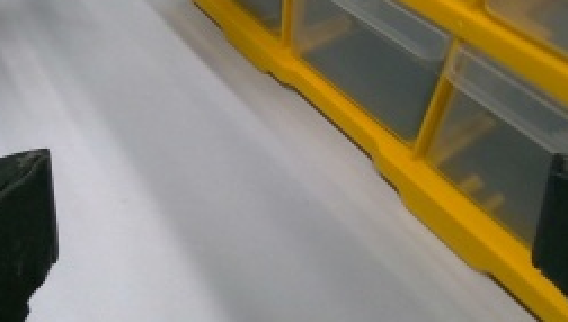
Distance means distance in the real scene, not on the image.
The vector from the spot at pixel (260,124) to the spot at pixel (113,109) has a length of 10.1 centimeters.
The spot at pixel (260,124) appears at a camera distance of 32.0 centimeters.
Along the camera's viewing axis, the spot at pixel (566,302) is 22.9 centimeters out.
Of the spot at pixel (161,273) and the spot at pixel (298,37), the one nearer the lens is the spot at pixel (161,273).
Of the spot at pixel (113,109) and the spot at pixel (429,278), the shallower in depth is the spot at pixel (429,278).
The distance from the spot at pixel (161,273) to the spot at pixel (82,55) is 19.7 centimeters.
